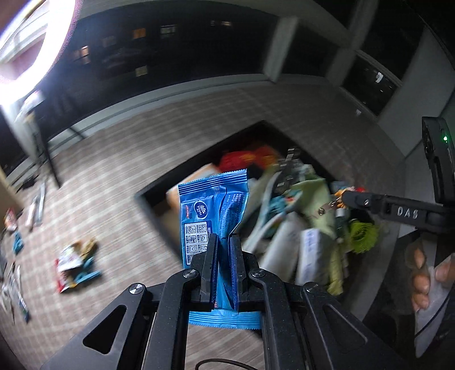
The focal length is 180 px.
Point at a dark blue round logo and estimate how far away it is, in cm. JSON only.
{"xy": [201, 210], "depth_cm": 13.7}
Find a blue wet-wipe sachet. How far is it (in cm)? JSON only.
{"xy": [213, 202], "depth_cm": 13.6}
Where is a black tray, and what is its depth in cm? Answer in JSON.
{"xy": [152, 195], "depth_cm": 24.7}
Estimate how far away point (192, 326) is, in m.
0.185
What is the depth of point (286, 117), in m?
0.468
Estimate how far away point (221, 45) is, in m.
0.414
